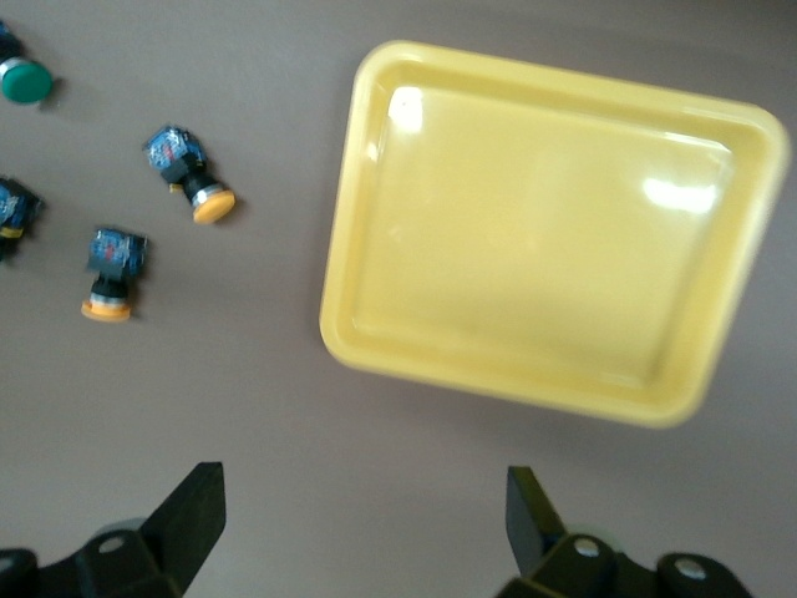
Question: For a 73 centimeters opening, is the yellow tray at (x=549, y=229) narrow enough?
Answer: yes

